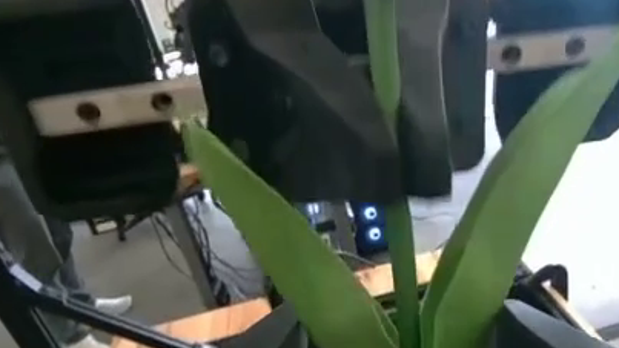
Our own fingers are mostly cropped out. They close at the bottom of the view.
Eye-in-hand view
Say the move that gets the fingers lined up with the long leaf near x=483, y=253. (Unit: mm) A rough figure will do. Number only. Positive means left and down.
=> [-14, -16]
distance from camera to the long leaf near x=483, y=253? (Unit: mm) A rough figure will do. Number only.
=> 106
